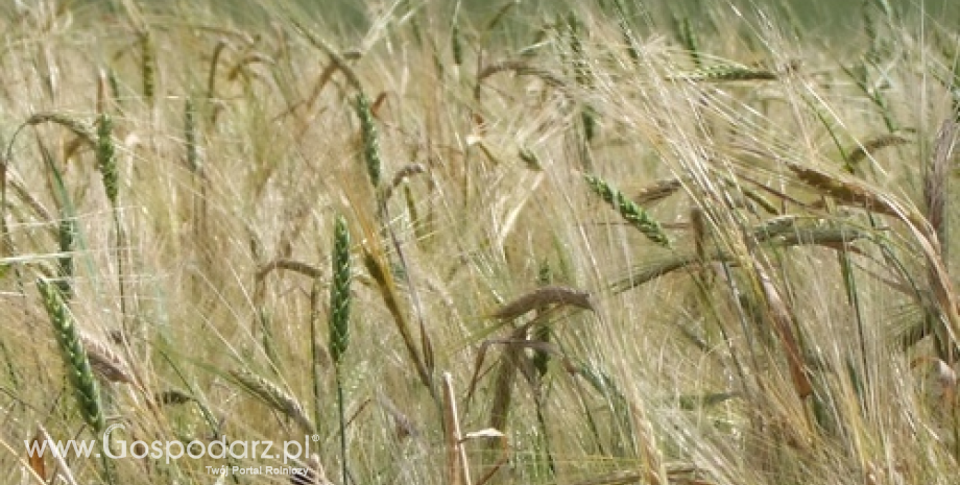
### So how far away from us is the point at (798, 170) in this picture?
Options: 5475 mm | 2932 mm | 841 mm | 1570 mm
1570 mm

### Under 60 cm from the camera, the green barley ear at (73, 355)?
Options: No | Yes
No

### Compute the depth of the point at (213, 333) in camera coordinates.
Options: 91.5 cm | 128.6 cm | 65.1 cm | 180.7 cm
180.7 cm

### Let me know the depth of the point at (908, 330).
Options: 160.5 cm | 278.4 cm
160.5 cm

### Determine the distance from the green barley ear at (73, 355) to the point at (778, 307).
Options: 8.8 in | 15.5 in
15.5 in

